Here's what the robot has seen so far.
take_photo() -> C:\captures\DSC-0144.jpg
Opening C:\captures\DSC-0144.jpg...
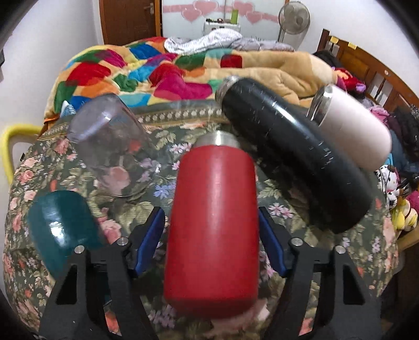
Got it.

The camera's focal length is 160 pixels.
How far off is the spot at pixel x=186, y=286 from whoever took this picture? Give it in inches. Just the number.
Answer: 2.4
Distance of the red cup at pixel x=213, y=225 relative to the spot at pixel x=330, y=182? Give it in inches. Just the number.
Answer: 4.0
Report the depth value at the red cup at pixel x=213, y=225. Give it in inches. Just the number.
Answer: 3.0
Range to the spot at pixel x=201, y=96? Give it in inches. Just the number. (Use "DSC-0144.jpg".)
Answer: 15.2
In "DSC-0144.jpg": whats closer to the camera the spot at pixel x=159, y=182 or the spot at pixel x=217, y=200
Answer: spot at pixel x=217, y=200
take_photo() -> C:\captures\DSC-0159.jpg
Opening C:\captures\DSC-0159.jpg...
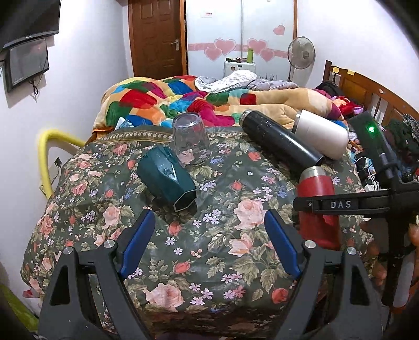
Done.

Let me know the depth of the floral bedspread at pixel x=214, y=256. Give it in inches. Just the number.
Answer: 7.2
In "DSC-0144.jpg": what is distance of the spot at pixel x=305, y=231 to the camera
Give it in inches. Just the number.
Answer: 5.0
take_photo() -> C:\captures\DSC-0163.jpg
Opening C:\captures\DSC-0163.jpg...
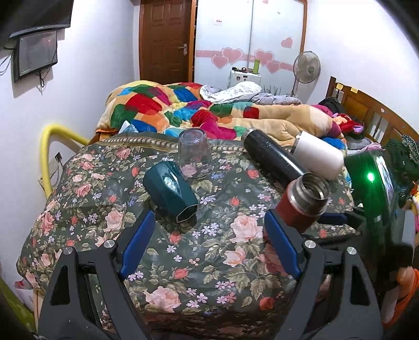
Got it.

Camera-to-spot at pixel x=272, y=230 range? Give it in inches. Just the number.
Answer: 3.8
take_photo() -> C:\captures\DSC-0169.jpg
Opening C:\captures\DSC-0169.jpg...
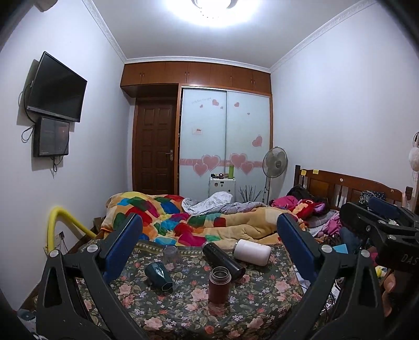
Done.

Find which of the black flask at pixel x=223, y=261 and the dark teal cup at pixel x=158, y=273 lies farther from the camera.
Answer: black flask
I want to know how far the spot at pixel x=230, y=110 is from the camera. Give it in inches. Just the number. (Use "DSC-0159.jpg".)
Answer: 26.3
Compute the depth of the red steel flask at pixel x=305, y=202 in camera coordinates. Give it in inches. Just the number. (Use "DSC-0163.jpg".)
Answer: 5.8
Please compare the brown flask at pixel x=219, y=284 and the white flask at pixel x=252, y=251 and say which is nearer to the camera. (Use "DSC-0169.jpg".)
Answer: brown flask
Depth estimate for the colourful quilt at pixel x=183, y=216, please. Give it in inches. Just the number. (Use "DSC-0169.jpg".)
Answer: 41.6
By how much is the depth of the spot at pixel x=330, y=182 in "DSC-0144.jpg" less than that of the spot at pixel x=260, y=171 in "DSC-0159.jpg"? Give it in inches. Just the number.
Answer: 7.1
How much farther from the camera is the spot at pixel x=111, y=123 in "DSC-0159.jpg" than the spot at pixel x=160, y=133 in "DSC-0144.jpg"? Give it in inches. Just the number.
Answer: 16.0
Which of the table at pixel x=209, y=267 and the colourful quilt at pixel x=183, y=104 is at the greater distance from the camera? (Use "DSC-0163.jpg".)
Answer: colourful quilt
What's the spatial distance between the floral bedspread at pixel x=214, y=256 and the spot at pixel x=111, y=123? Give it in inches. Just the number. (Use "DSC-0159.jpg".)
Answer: 26.3
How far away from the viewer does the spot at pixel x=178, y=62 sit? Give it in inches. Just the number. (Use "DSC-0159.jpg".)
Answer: 83.5
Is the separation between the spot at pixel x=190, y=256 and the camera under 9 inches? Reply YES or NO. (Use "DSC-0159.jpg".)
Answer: YES
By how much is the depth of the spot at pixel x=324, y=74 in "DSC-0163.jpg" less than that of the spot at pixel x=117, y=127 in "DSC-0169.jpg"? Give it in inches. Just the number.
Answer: 37.5
